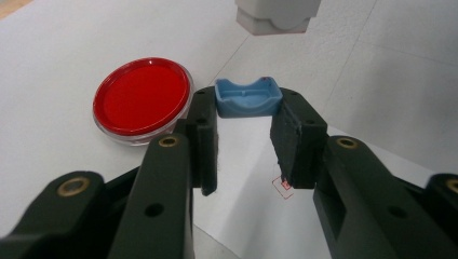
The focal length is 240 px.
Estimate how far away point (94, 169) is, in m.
0.166
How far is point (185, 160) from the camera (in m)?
0.068
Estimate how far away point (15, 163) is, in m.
0.175
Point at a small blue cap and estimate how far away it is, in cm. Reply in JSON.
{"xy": [246, 97], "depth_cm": 9.4}
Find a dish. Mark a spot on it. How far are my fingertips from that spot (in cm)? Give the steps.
Where the fingertips would meet: at (239, 119), depth ≈ 10.8 cm
Dish: at (144, 99), depth ≈ 18.1 cm
Ahead = object depth - fingertip depth = 18.1 - 10.8 = 7.3 cm
Right of the fingertips ≈ -7.0 cm
Down from the fingertips ≈ -1.8 cm
Distance = √(ahead² + right² + down²) = √(7.3² + (-7.0)² + (-1.8)²) = 10.3 cm
